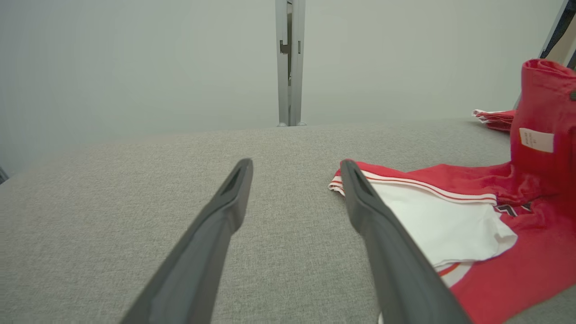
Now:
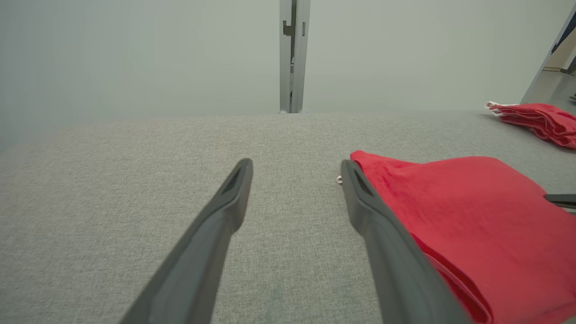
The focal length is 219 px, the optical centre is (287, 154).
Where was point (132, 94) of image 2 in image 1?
[139, 111]
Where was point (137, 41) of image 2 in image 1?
[144, 63]
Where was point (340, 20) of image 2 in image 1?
[333, 38]
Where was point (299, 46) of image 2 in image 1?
[296, 62]
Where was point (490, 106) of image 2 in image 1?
[477, 114]
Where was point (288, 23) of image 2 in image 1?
[284, 42]
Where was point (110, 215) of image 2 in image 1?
[126, 223]
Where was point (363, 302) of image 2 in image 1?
[349, 292]
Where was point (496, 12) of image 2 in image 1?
[482, 23]
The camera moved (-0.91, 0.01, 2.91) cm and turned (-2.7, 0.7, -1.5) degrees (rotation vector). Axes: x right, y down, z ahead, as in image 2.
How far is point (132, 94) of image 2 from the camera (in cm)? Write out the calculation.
Match in image 1: (139, 111)
Lens distortion: small
Without the rotation = (139, 111) rotated by (2.7, -0.7, 1.5) degrees = (135, 96)
Disparity in x = 135 - 132 = 3 px, too small to triangulate
Estimated depth ~ 65.1 cm
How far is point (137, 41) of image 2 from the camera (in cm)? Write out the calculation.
Match in image 1: (144, 63)
Lens distortion: small
Without the rotation = (144, 63) rotated by (2.7, -0.7, 1.5) degrees = (140, 46)
Disparity in y = 46 - 41 = 5 px, too small to triangulate
Estimated depth ~ 57.6 cm
